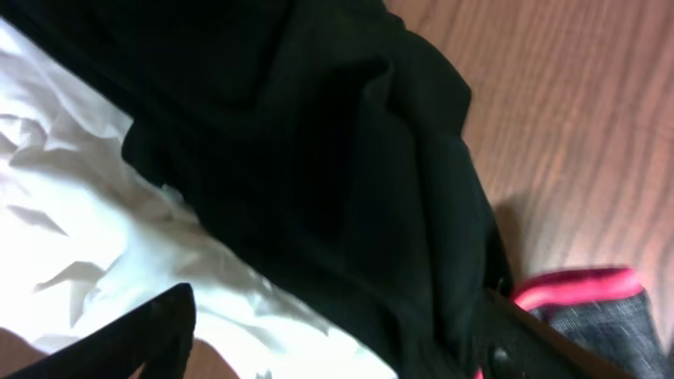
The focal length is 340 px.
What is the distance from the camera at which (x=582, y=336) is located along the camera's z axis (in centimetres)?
15.3

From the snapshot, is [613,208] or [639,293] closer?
[639,293]

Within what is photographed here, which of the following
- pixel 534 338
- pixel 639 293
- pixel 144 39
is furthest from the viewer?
pixel 144 39

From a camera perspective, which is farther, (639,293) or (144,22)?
(144,22)

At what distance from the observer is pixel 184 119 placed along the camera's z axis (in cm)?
17.9

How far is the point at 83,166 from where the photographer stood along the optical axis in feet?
0.584

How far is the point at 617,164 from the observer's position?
0.189 metres

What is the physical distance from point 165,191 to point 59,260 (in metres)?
0.093

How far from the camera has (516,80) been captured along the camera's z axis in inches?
7.69

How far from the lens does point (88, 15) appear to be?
192 millimetres

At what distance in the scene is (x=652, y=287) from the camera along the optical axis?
187 millimetres

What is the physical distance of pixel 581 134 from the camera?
0.192m

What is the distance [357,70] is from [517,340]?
0.479ft

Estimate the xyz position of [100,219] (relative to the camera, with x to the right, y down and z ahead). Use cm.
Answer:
(-11.2, 1.5, 16.3)

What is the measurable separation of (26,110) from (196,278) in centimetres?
14.7

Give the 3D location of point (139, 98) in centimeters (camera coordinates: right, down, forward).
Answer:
(-10.2, -4.7, 17.9)

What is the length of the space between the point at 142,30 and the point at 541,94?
22.7 centimetres

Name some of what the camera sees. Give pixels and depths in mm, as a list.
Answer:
- rumpled white cloth (95, 242): 169 mm
- crumpled black fabric garment (315, 137): 176 mm
